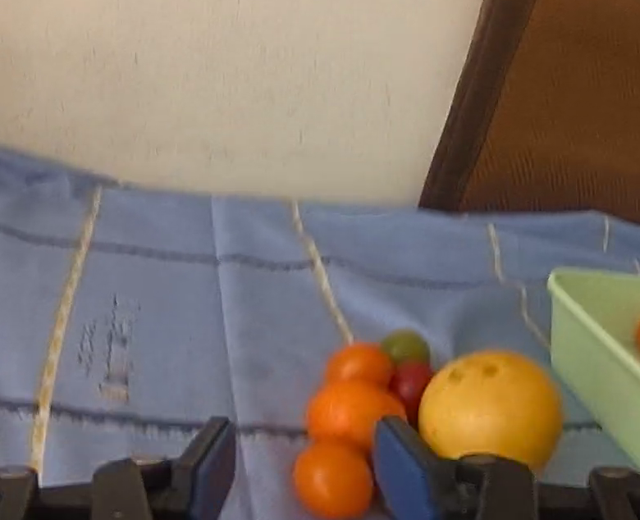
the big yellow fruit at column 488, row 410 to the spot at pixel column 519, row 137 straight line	33.1 centimetres
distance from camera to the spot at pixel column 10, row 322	27.4 centimetres
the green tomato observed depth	30.2 centimetres
